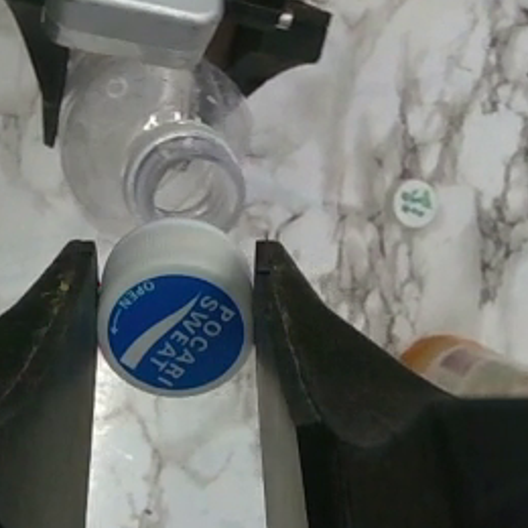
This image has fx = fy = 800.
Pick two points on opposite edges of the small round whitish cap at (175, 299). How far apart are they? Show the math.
Real span ~ 3.2 cm
Edges: (175, 220), (175, 394)
Span in pixels = 394 - 220 = 174 px
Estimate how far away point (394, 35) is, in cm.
49.6
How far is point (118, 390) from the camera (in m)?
0.45
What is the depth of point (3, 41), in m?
0.44
